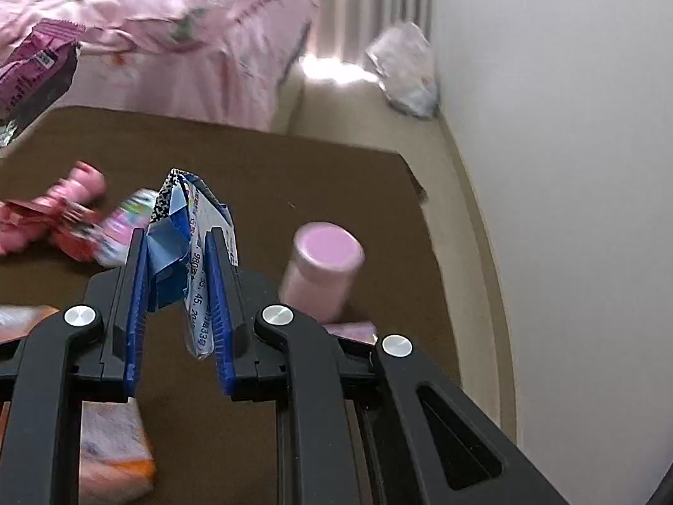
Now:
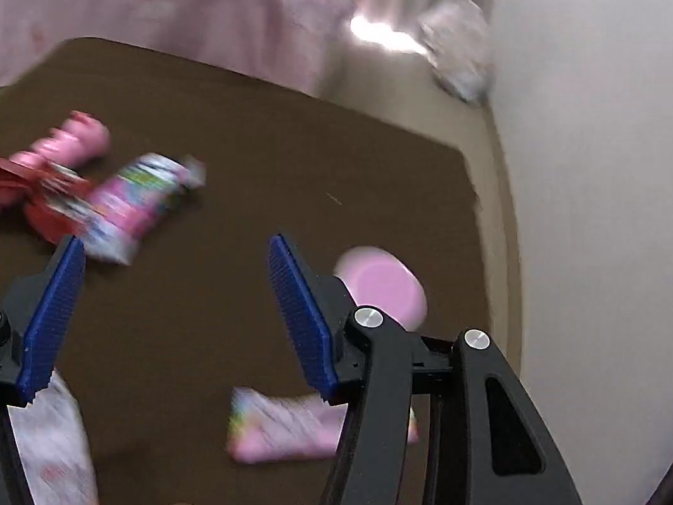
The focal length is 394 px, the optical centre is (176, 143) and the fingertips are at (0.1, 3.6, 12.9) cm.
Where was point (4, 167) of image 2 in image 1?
[30, 207]
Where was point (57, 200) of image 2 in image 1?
[76, 228]
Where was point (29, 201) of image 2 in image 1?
[54, 230]
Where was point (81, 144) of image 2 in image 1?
[85, 187]
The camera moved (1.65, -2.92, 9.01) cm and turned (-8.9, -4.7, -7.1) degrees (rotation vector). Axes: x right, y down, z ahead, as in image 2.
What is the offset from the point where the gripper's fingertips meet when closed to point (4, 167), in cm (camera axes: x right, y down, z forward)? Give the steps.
Match in image 1: (30, 207)
Lens distortion: small
Without the rotation = (30, 207) rotated by (8.9, 4.7, 7.1) degrees = (64, 129)
Shift in x = 64 - 4 = 60 px
Pixels from centre = 64 - 176 = -112 px
Depth = (focal length × move right - pixels from centre × move ahead) / shift = (394 × 1.65 - (-112) × 9.01) / 60 = (650.1 - (-1009.12)) / 60 = 1659.22 / 60 = 27.7 cm
Right of the camera ≈ -13.0 cm
Down from the camera ≈ 1.8 cm
From the fingertips = (right, down, depth) - fingertips = (-13.0, 1.8, 27.7) - (0.1, 3.6, 12.9) = (-13.1, -1.8, 14.8) cm
Is that point where the fingertips would close? no
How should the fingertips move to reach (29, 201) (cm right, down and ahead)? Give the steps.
Match in image 1: (54, 230)
Lens distortion: small
Without the rotation = (54, 230) rotated by (8.9, 4.7, 7.1) degrees = (85, 153)
Shift in x = 85 - 29 = 56 px
Pixels from centre = 85 - 176 = -91 px
Depth = (focal length × move right - pixels from centre × move ahead) / shift = (394 × 1.65 - (-91) × 9.01) / 56 = (650.1 - (-819.91)) / 56 = 1470.01 / 56 = 26.3 cm
Right of the camera ≈ -10.4 cm
Down from the camera ≈ 4.1 cm
From the fingertips = (right, down, depth) - fingertips = (-10.4, 4.1, 26.3) - (0.1, 3.6, 12.9) = (-10.5, 0.5, 13.4) cm
Is that point where the fingertips would close? no
